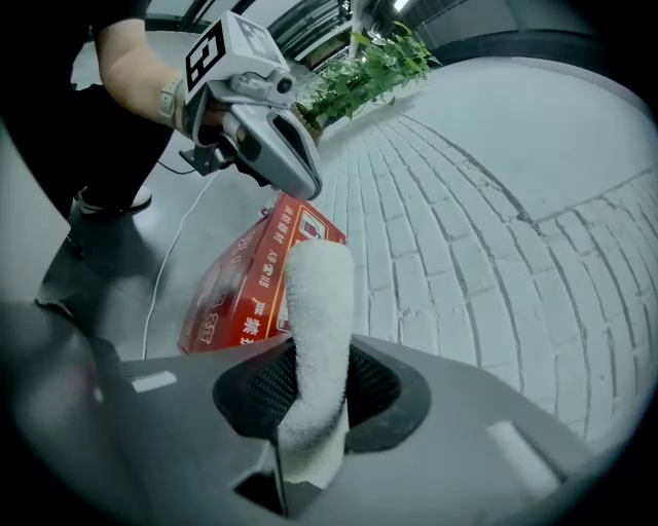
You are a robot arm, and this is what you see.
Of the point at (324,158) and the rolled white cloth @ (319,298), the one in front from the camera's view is the rolled white cloth @ (319,298).
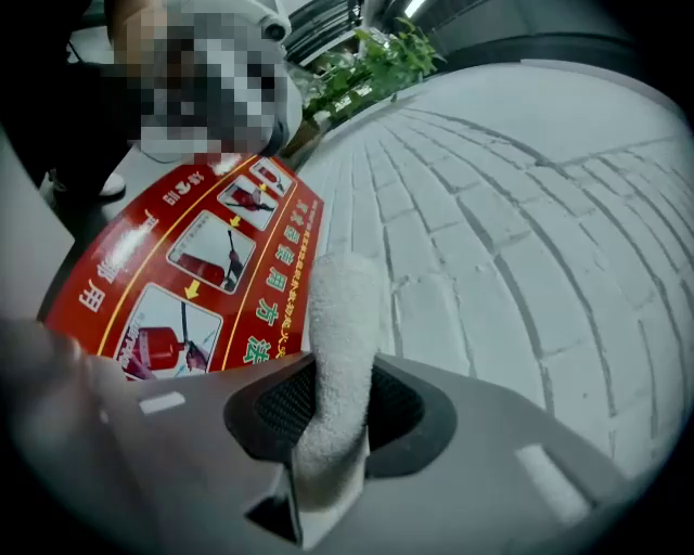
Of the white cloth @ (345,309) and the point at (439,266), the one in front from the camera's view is the white cloth @ (345,309).
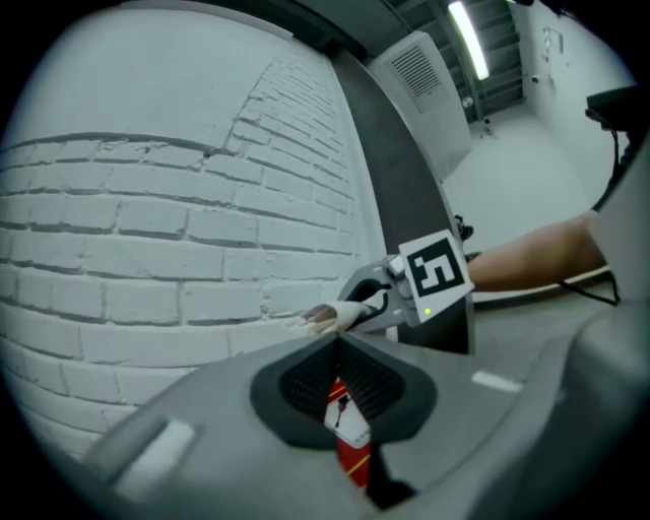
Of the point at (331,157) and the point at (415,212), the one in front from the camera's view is the point at (415,212).
